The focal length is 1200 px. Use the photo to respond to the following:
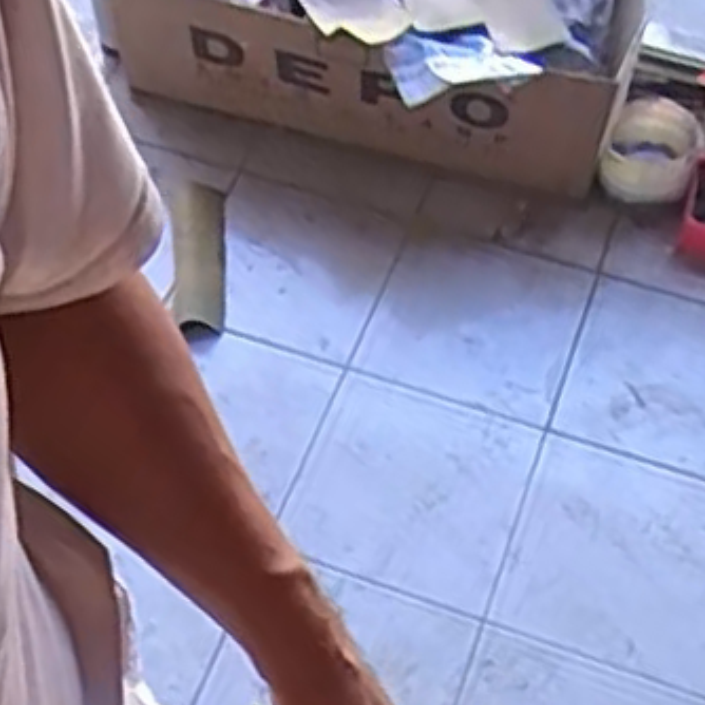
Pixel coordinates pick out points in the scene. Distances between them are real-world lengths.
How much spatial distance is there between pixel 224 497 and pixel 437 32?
1.26 metres

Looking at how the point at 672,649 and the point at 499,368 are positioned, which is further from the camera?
the point at 499,368

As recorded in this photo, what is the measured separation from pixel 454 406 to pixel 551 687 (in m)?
0.41

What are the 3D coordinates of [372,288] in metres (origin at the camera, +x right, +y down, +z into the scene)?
(0.030, -0.095, 1.769)

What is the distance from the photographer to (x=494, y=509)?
5.245 feet

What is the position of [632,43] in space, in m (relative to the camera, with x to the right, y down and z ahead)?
(0.399, -0.441, 1.705)

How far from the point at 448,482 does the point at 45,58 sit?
133.5 cm

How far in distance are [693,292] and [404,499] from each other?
0.56 m

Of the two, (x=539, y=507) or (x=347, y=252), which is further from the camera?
(x=347, y=252)

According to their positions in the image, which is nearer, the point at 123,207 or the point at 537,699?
the point at 123,207

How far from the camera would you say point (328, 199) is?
1.86m

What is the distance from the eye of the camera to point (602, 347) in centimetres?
171.8

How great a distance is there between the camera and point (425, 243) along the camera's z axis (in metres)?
1.82

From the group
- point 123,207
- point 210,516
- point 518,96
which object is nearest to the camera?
point 123,207

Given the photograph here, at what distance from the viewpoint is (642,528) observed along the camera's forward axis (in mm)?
1571

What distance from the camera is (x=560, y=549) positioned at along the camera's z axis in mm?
1565

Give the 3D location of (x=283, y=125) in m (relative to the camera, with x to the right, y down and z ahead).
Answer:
(-0.109, -0.362, 1.913)

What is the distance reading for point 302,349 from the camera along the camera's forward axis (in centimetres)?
173.2

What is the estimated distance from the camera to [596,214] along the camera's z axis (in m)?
1.84

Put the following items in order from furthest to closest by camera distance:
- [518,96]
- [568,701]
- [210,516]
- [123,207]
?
[518,96]
[568,701]
[210,516]
[123,207]

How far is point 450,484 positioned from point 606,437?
0.23 m

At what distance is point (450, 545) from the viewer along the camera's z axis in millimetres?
1574

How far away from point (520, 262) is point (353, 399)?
0.34 m
